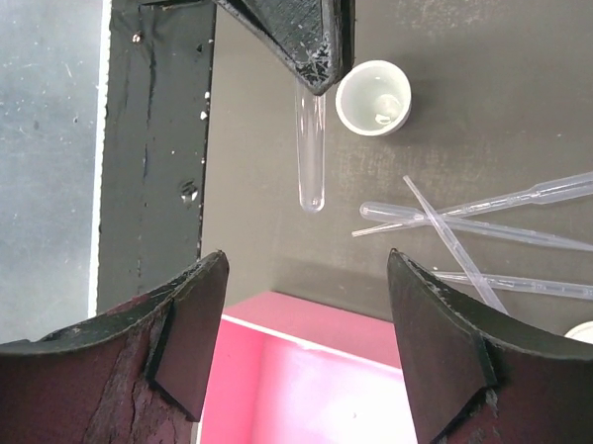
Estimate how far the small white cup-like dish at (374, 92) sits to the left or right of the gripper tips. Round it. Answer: 4 cm to the right, roughly.
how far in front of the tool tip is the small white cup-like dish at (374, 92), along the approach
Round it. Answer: The small white cup-like dish at (374, 92) is 14 cm ahead.
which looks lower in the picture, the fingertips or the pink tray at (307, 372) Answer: In the picture, the pink tray at (307, 372) appears lower than the fingertips.
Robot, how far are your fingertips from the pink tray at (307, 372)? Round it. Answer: Close to 17 cm.
